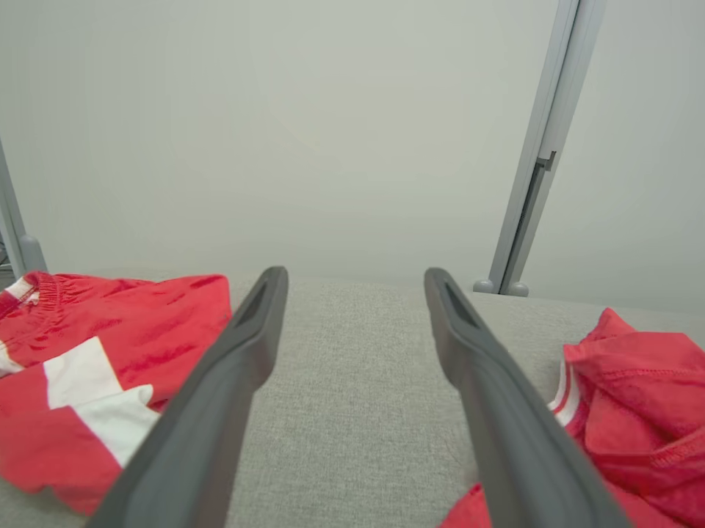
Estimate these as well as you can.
point column 29, row 356 distance from viewpoint: 24.0cm
point column 174, row 340 depth beyond the garment at column 667, row 419: 7.1cm
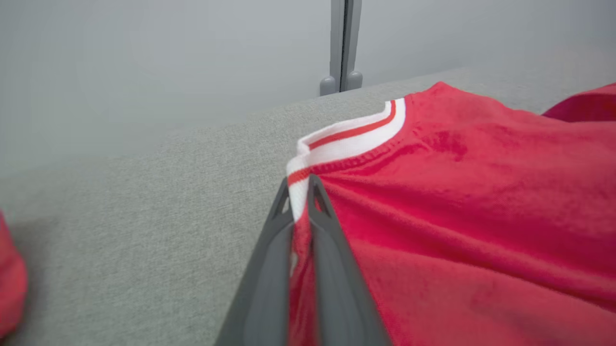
point column 237, row 187 distance from viewpoint: 18.7cm
point column 109, row 22 depth beyond point column 93, row 325: 24.7cm
